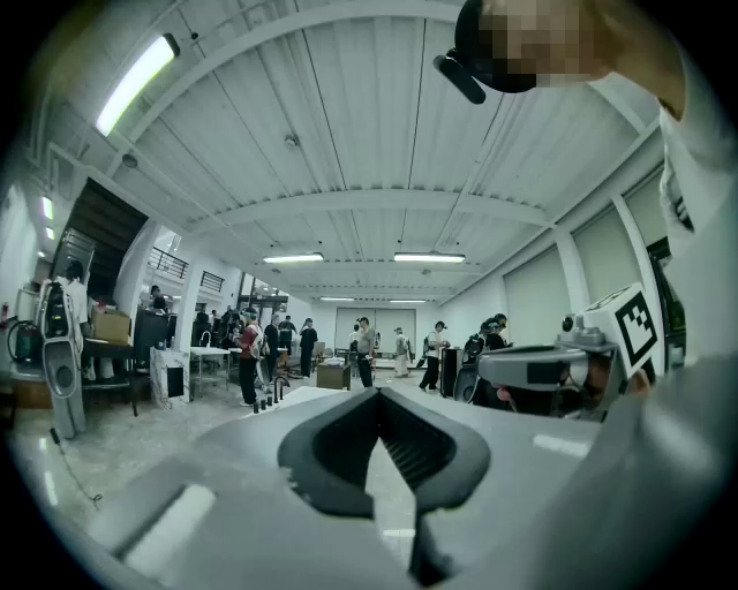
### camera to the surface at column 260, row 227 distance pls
About 2.39 m from the camera.

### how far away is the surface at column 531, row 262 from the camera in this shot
I'd estimate 2.38 m.

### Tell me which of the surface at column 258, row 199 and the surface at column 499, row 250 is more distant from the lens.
It's the surface at column 499, row 250.

